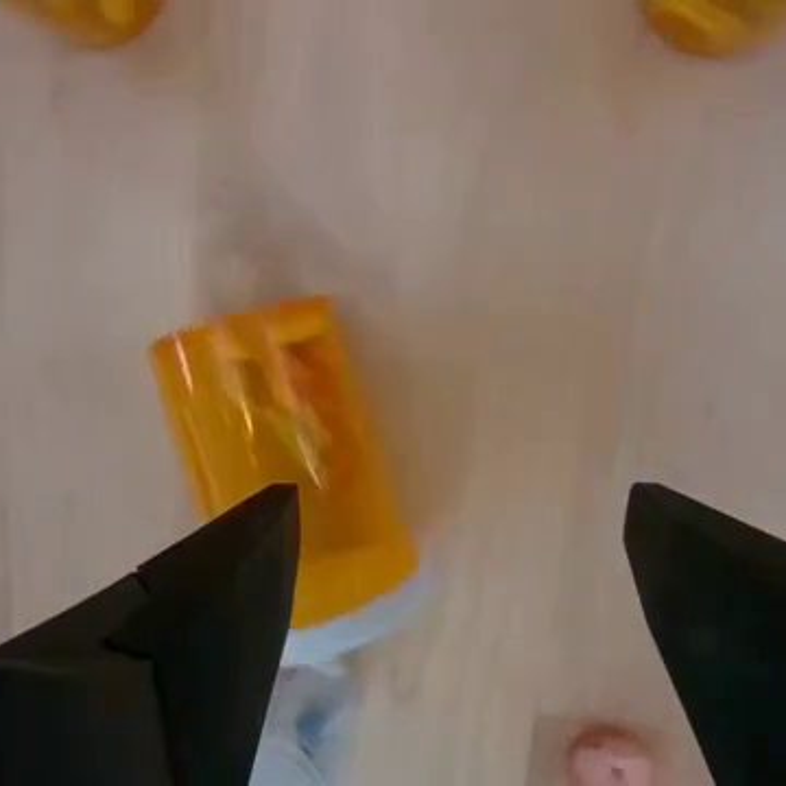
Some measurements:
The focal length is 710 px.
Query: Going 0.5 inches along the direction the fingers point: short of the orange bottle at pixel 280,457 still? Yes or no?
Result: yes
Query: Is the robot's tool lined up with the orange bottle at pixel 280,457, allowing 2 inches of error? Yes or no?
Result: yes
